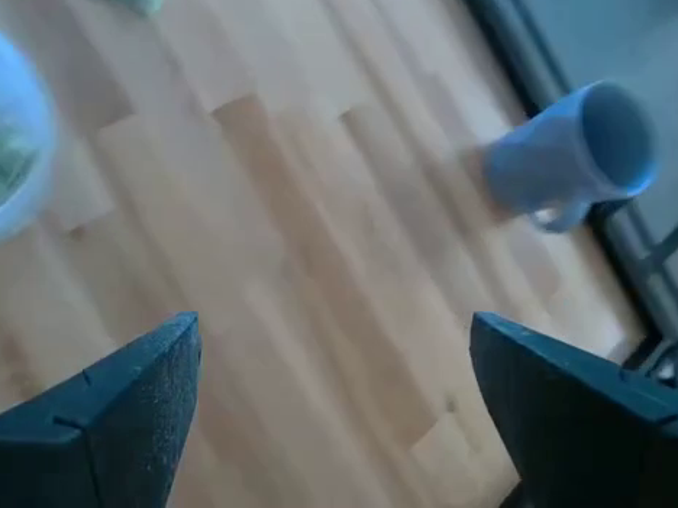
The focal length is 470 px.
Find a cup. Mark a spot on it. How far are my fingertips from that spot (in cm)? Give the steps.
Where the fingertips would meet: pixel (344, 329), depth ~ 10.9 cm
Cup: pixel (572, 161), depth ~ 33.5 cm
Ahead = object depth - fingertip depth = 33.5 - 10.9 = 22.6 cm
Right of the fingertips ~ 18.6 cm
Down from the fingertips ~ -8.1 cm
Straight-line distance = sqrt(ahead**2 + right**2 + down**2) = sqrt(22.6**2 + 18.6**2 + (-8.1)**2) = 30.4 cm
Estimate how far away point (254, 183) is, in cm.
34.0
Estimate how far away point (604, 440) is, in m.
0.067
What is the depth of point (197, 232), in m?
0.319
